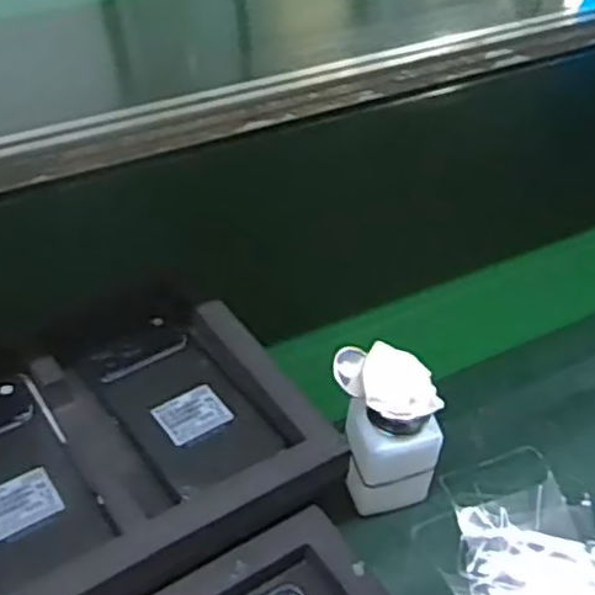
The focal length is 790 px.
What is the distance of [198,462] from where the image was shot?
0.466 m

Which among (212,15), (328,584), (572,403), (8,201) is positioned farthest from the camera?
(212,15)

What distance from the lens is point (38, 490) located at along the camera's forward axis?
0.452 m

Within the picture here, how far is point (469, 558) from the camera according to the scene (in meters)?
0.513

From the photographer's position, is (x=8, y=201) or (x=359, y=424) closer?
(x=359, y=424)

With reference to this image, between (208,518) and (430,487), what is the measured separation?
0.625ft

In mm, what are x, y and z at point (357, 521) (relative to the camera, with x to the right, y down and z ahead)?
(42, 157, 537)

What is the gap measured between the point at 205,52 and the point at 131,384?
1.509m

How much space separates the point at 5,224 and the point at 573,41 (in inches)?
31.13

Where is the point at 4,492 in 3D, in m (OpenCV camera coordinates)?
(-0.169, 0.113, 0.450)

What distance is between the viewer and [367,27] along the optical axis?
8.470 feet

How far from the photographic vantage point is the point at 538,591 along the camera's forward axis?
495mm

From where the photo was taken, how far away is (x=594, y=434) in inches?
22.74

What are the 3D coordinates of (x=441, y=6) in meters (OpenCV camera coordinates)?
(0.429, -0.855, 2.409)

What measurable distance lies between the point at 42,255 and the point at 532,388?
1.670 feet

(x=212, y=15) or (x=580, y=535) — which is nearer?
(x=580, y=535)

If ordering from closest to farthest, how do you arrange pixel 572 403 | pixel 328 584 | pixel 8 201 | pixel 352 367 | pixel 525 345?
pixel 328 584 < pixel 352 367 < pixel 572 403 < pixel 525 345 < pixel 8 201

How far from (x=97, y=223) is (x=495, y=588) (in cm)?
55.4

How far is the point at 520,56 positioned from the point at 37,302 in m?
0.700

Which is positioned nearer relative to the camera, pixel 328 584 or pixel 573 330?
pixel 328 584

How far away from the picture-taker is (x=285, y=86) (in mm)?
984

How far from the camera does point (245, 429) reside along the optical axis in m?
0.485

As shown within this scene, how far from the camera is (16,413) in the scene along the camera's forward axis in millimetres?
497
